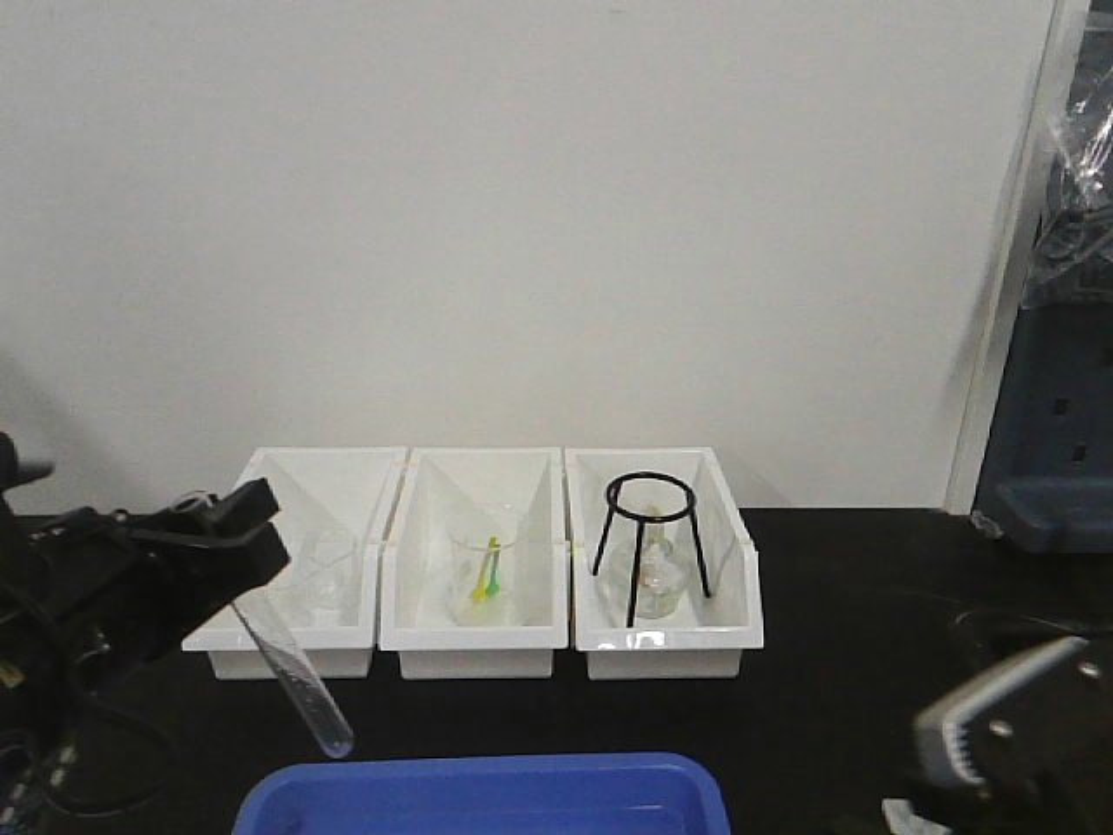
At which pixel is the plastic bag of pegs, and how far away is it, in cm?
(1068, 267), 78.1 cm
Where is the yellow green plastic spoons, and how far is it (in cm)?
(487, 585), 82.2 cm
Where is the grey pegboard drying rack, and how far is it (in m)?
(1044, 477), 0.944 m
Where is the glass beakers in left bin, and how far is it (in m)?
(329, 545), 0.903 m
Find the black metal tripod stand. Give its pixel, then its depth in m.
(613, 491), 0.885 m
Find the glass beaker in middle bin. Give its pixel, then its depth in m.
(472, 538), 0.905 m
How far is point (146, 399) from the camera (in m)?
0.929
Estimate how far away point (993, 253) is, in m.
0.871
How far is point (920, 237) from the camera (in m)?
0.870
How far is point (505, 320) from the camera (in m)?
0.895
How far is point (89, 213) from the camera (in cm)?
84.1
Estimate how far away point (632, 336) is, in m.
0.902
